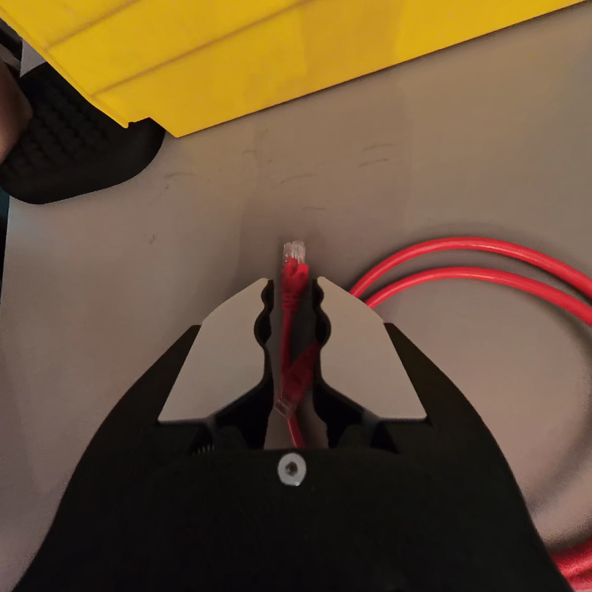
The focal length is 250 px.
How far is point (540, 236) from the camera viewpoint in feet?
0.39

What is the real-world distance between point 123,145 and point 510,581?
268mm

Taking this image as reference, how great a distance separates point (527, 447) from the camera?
0.11m

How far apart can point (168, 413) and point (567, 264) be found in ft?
0.57

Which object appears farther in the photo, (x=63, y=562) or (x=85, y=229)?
(x=85, y=229)

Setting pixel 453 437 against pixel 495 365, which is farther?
pixel 495 365

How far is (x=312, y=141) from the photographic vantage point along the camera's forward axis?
160 mm

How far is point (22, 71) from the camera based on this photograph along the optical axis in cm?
26.3

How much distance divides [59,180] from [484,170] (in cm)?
30.4

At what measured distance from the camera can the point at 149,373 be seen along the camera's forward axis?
0.247ft

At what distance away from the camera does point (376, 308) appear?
0.450 ft

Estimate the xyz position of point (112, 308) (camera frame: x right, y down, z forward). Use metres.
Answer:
(-0.141, 0.010, 0.191)

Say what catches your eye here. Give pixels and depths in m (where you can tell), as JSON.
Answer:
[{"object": "yellow bin", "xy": [256, 64], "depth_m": 0.138}, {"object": "red ethernet cord", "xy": [464, 272]}]

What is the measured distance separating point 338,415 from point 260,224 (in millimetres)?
128

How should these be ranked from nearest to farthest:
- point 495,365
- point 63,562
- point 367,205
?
point 63,562 < point 495,365 < point 367,205

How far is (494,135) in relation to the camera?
130 mm

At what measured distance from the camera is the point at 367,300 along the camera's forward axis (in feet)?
0.44

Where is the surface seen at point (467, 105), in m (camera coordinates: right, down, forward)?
(0.094, -0.104, 0.136)
